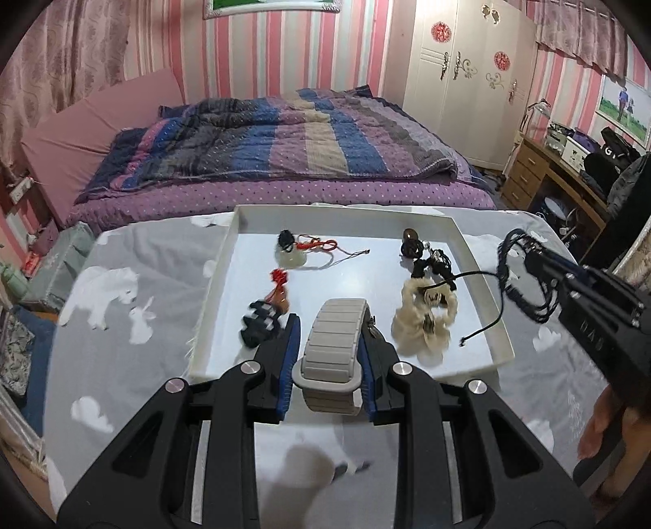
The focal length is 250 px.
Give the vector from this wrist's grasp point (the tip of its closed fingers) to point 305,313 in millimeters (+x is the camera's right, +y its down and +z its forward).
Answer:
(-21, 24, 138)

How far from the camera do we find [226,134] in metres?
1.183

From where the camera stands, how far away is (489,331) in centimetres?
25.6

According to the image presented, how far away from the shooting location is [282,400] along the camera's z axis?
0.066m

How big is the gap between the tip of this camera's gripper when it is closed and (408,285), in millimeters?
162

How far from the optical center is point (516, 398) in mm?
198

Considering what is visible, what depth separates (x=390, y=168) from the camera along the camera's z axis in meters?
0.987

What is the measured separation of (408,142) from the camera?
3.940 feet

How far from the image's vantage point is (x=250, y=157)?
97.8 centimetres

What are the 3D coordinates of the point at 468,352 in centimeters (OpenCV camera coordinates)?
(16.7, 10.7, 24.4)

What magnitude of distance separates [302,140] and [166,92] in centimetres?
184.2

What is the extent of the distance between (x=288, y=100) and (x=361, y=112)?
65.4cm

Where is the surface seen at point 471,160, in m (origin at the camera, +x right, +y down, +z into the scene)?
(1.652, -1.124, 2.333)

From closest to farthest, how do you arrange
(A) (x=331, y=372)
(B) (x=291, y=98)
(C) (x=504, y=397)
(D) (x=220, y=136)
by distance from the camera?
(A) (x=331, y=372) < (C) (x=504, y=397) < (D) (x=220, y=136) < (B) (x=291, y=98)

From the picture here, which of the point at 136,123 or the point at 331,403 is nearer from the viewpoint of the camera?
the point at 331,403

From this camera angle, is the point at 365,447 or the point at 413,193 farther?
the point at 413,193

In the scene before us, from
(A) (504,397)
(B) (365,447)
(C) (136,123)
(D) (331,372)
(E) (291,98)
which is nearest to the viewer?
(D) (331,372)

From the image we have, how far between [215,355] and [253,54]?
2.749 meters

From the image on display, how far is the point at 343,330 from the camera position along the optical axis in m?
0.095

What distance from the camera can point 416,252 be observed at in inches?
12.60

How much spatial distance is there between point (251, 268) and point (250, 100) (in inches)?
90.44

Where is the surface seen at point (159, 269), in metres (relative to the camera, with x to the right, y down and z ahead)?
(-0.223, 0.014, 0.287)

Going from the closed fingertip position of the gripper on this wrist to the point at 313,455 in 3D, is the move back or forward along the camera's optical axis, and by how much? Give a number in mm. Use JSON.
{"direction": "forward", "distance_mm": 39}

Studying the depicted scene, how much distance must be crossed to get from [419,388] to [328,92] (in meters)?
2.582

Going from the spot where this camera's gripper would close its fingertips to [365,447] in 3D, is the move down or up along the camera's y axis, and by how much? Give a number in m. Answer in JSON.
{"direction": "down", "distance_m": 0.133}

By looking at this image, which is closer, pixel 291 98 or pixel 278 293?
pixel 278 293

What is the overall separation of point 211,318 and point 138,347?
0.103 metres
